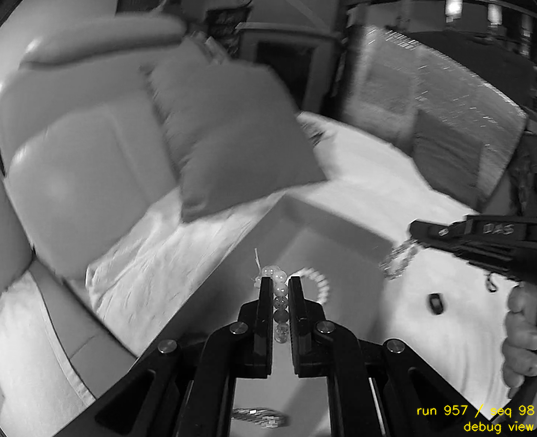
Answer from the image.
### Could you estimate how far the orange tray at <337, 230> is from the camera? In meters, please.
0.369 m

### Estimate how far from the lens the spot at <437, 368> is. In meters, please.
0.216 m

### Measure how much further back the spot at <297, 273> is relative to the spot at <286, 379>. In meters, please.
0.105 m

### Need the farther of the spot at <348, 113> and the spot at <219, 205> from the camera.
The spot at <348, 113>

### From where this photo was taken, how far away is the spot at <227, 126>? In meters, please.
0.394 m

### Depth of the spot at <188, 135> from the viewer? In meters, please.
0.371 m

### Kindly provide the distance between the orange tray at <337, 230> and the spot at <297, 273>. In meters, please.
0.101 m

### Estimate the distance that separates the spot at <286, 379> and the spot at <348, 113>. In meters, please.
1.171 m

